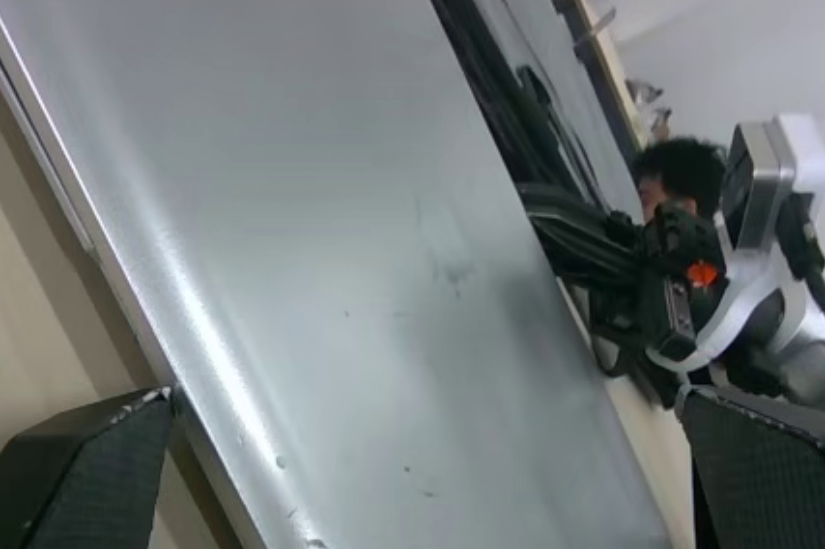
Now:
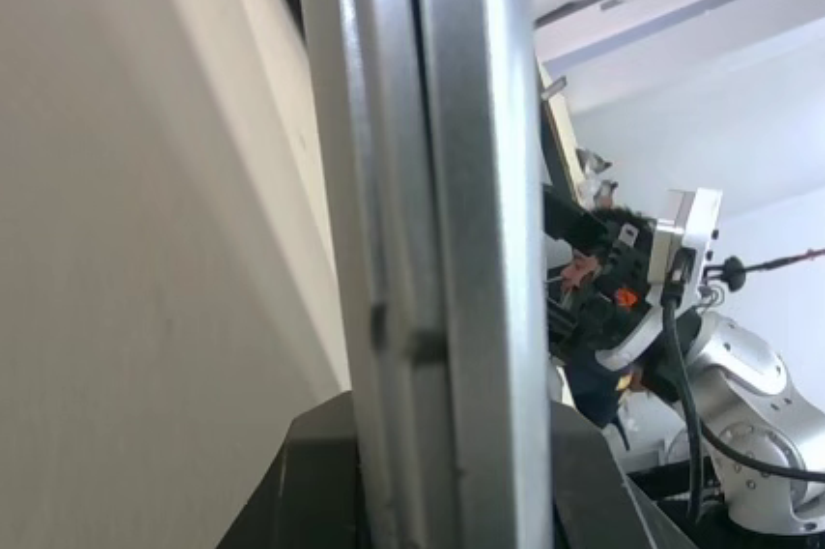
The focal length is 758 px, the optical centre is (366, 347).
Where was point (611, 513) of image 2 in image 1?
on the gripper
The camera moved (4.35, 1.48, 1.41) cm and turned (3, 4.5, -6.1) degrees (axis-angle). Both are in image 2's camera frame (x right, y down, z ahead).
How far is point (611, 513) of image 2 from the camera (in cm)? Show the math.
In image 1: it moves with the camera, so can't triangulate
Depth by eye ≈ 6.7 cm
